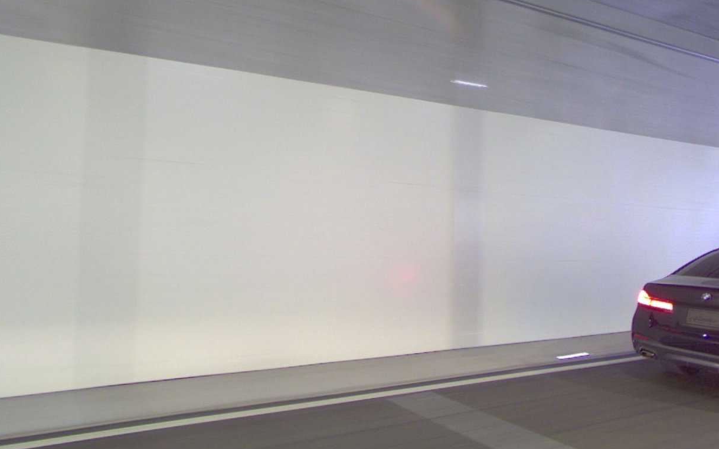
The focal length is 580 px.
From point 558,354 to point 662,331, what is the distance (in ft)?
7.16

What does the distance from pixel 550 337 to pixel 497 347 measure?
4.05 feet

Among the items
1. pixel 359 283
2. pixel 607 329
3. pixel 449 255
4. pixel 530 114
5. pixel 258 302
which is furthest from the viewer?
pixel 530 114

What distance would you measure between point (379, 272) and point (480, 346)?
1.77 meters

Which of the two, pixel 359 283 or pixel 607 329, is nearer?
pixel 607 329

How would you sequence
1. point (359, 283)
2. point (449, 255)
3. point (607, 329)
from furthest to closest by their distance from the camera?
point (449, 255) → point (359, 283) → point (607, 329)

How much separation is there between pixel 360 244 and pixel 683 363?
10.9ft

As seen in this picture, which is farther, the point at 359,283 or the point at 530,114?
the point at 530,114

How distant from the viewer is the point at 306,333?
20.8 feet

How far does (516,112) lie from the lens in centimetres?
821

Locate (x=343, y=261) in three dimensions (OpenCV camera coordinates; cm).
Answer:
(-19, 40, 662)

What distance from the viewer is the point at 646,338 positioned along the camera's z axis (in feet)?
17.1

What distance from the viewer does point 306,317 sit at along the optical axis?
6337 millimetres

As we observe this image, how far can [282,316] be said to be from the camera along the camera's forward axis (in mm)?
6194

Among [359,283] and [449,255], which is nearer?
[359,283]

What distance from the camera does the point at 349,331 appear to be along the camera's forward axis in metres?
6.71

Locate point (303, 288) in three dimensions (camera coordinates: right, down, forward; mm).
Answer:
(-622, 673, 6336)

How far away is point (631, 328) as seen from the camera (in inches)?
209

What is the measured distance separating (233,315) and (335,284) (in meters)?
1.23

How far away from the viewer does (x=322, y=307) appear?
21.2 feet

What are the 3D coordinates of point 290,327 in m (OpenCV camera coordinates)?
(-0.76, 1.06, 6.24)

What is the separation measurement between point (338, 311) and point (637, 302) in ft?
9.81

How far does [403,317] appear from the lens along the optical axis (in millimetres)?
7086
